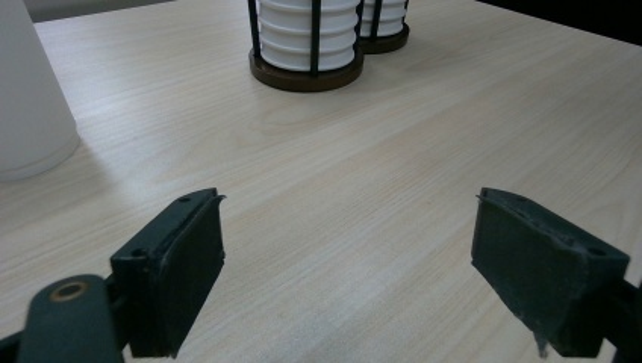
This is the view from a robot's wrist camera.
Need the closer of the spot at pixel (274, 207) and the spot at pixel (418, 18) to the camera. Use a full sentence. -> Between the spot at pixel (274, 207) and the spot at pixel (418, 18), the lens is nearest to the spot at pixel (274, 207).
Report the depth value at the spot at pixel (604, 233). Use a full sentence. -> Along the camera's viewing axis, the spot at pixel (604, 233) is 17.9 cm out.
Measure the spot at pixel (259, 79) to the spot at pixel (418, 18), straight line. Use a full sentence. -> The spot at pixel (418, 18) lies at a distance from the spot at pixel (259, 79) of about 26.0 cm.
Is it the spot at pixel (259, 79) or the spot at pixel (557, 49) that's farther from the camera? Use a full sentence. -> As for the spot at pixel (259, 79) and the spot at pixel (557, 49), the farther away is the spot at pixel (557, 49).
